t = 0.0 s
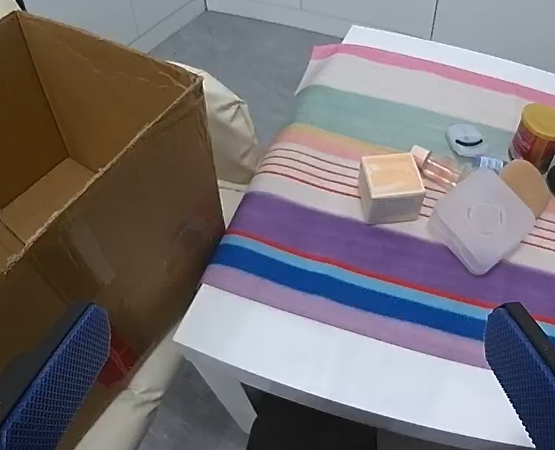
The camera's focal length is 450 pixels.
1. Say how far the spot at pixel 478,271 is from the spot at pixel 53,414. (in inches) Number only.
14.6
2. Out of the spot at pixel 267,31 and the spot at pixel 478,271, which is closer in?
spot at pixel 478,271
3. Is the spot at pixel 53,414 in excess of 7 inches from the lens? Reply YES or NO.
NO.
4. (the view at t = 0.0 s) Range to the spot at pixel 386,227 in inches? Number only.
16.5
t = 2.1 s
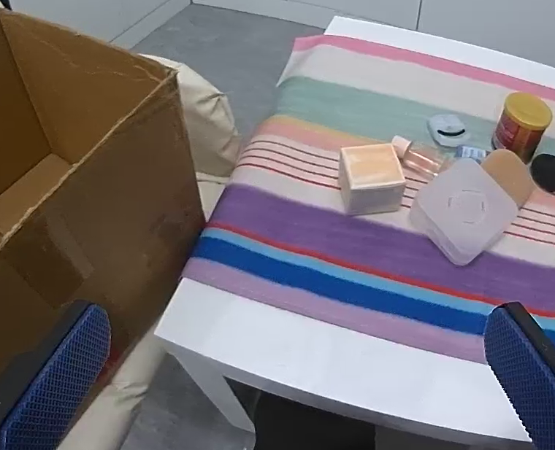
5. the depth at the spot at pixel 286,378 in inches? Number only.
13.2
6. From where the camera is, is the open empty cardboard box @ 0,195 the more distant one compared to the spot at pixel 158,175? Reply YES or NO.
YES.
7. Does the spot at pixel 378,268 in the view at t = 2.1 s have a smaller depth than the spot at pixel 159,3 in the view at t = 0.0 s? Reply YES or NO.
YES.
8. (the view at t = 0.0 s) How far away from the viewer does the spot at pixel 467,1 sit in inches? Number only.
44.0
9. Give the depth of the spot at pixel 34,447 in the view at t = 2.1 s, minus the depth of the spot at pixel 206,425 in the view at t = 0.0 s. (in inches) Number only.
-26.6
